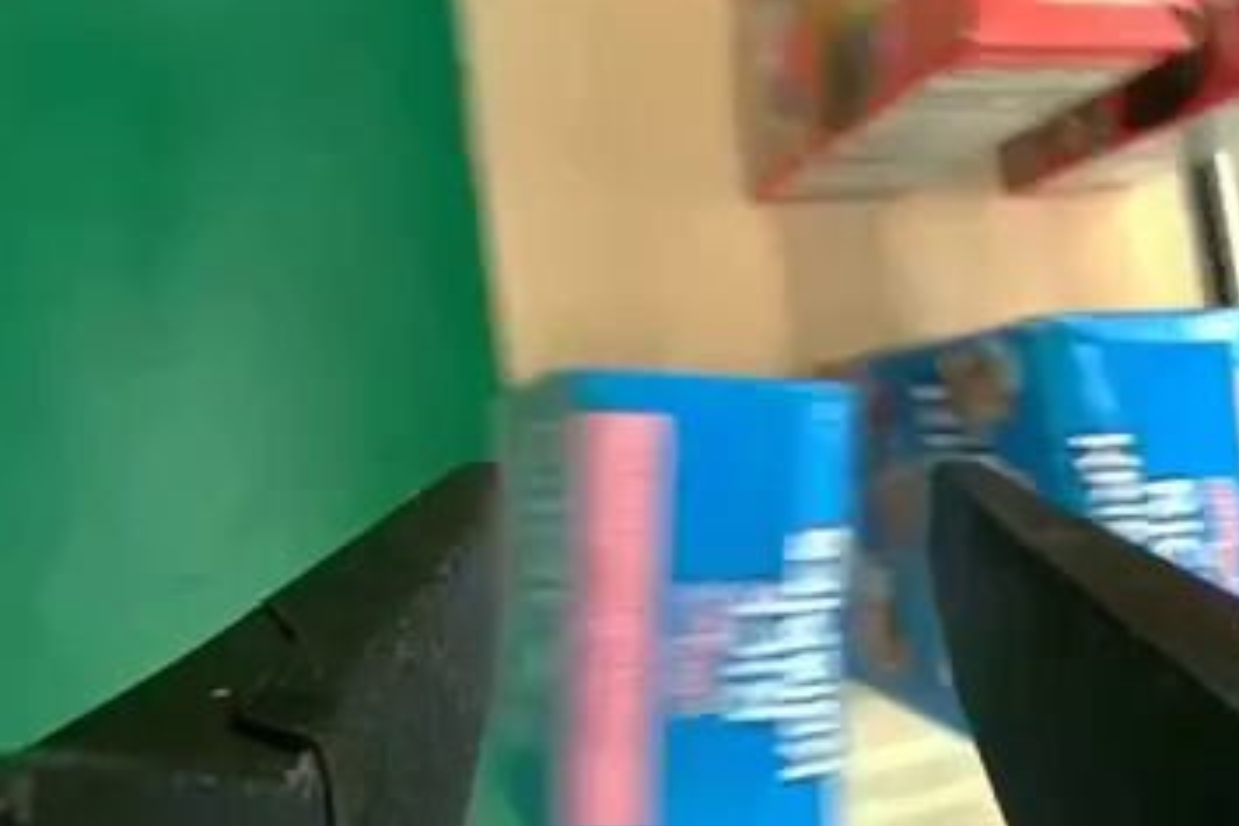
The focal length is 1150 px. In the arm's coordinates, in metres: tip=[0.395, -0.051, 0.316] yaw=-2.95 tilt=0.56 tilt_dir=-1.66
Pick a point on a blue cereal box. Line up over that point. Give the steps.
Blue cereal box: at (680, 474)
Where the gripper would land: (651, 526)
Offset right in the image ≈ 0.004 m
Offset up in the image ≈ 0.007 m
Image right, in the arm's axes = (cos(yaw), sin(yaw)) = (cos(-2.95), sin(-2.95)) = (-0.982, -0.190)
Image up, in the arm's axes = (-sin(yaw), cos(yaw)) = (0.190, -0.982)
Move = offset right * image right + offset up * image up = 0.004 * (-0.982, -0.190) + 0.007 * (0.190, -0.982) = (-0.003, -0.008) m
Goal = tip + move = (0.395, -0.051) + (-0.003, -0.008) = (0.392, -0.059) m
Length of the move = sqrt((-0.003)^2 + (-0.008)^2) = 0.009 m
Lined up to begin with (within 0.02 m)? 0.009 < 0.02, so yes
